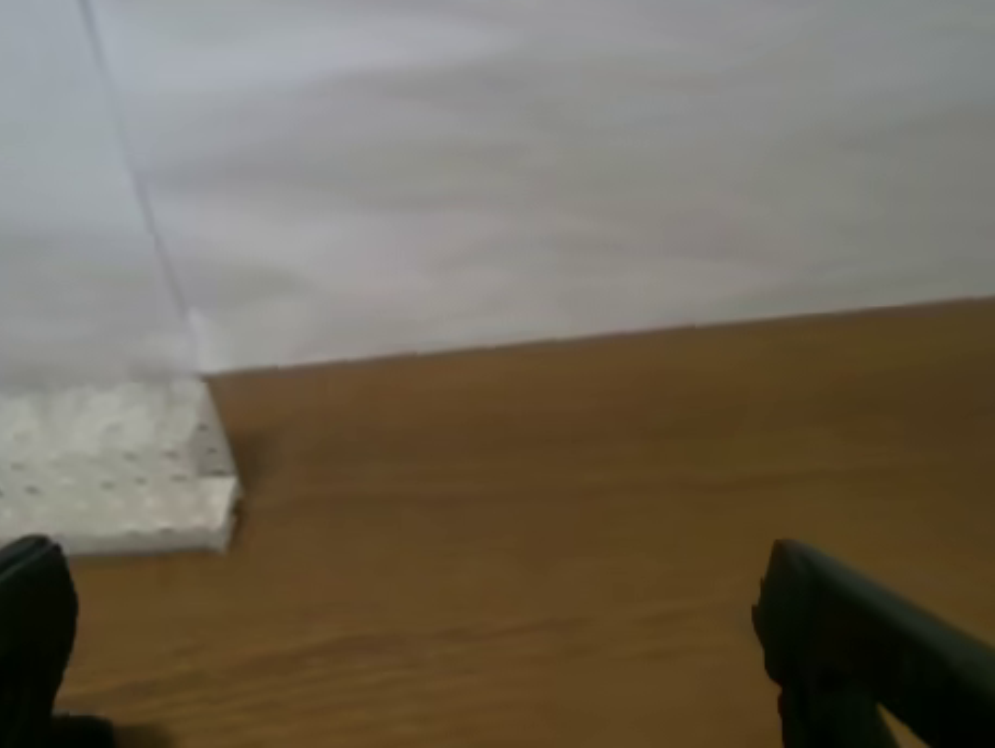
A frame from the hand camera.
What is the fingertip distance to the white perforated plastic rack located at (92, 466)?
Answer:
35.8 cm.
